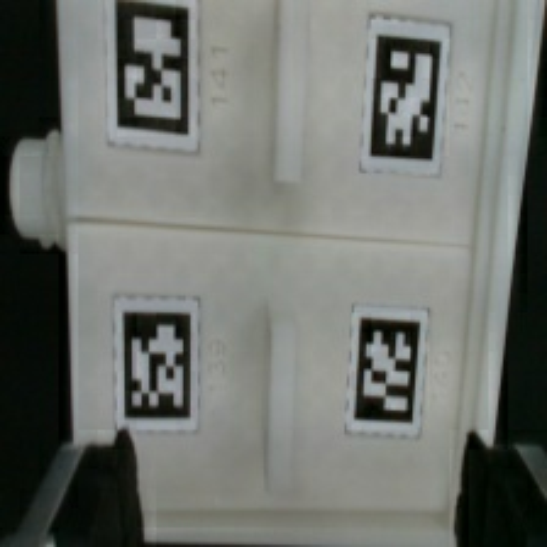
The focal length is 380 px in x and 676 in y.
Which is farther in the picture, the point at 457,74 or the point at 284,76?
the point at 457,74

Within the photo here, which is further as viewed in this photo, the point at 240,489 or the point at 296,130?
the point at 240,489

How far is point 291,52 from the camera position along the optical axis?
9.2cm

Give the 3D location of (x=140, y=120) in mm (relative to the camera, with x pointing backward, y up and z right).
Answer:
(-109, 23, -38)

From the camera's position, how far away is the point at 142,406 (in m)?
0.12

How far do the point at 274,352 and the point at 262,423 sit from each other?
21 millimetres

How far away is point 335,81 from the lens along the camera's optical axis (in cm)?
11.2

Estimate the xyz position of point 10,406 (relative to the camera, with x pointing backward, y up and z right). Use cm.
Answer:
(-17.5, -3.5, -12.1)

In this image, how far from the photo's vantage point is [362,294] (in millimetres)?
121

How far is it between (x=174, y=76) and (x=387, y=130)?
0.06 m

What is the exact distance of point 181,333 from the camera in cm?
11.7

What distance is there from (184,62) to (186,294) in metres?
0.04

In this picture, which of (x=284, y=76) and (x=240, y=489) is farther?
(x=240, y=489)

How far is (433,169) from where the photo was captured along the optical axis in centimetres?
11.8

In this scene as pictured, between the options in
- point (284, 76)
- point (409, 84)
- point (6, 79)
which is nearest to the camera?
point (284, 76)

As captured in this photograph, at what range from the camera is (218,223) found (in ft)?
0.37

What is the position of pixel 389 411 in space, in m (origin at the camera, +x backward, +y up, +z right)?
(-0.128, -0.027, 0.037)

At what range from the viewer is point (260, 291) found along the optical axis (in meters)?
0.12

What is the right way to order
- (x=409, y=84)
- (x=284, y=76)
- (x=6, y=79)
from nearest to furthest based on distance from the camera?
(x=284, y=76) → (x=409, y=84) → (x=6, y=79)

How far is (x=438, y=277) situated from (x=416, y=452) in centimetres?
3.5

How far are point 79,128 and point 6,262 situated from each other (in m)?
0.09

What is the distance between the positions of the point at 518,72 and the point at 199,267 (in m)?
0.10

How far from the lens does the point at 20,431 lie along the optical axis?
0.580ft
